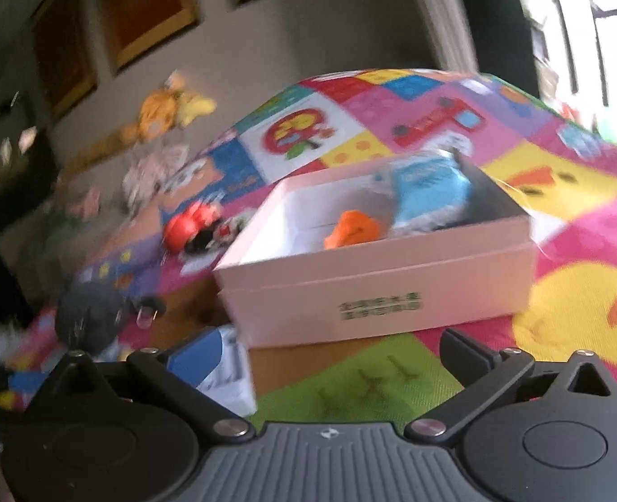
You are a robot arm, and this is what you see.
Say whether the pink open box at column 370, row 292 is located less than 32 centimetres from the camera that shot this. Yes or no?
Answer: yes
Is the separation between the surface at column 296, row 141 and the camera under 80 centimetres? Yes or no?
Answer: yes
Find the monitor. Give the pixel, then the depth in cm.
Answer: I can't tell, because I don't see any monitor.
